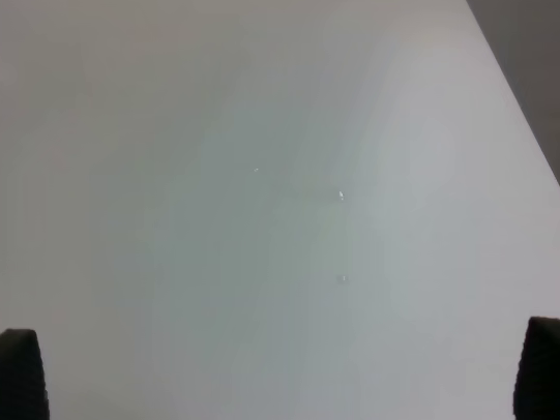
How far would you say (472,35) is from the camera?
0.530 meters

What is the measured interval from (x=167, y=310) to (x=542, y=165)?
0.282 m

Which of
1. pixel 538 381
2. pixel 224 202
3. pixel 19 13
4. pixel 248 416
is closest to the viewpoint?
pixel 538 381

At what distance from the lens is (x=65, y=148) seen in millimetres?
397

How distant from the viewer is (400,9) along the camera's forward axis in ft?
1.773

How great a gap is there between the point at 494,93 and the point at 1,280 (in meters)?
0.368

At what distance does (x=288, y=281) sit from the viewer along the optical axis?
35.5 cm

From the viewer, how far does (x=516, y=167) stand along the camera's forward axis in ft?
1.444

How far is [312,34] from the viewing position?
1.651 feet

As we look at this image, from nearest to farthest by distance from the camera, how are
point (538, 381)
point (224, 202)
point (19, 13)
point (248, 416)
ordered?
point (538, 381), point (248, 416), point (224, 202), point (19, 13)

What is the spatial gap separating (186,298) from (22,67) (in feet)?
0.712

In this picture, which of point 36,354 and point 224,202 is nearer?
point 36,354

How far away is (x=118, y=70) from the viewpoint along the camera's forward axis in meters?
0.448

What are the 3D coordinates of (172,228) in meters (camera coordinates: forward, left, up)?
(0.368, 0.063, -0.011)

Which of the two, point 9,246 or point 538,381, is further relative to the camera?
point 9,246

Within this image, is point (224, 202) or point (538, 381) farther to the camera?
point (224, 202)

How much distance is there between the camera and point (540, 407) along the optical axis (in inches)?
4.43

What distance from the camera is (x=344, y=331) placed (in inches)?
13.41

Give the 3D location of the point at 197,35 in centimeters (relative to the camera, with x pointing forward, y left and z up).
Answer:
(48.4, 6.3, 13.3)

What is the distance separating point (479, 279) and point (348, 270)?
0.079 metres

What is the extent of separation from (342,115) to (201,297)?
0.180 m

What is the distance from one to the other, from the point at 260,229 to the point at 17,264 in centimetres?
13.6

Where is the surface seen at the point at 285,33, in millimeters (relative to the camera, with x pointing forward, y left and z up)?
(500, -4, 138)
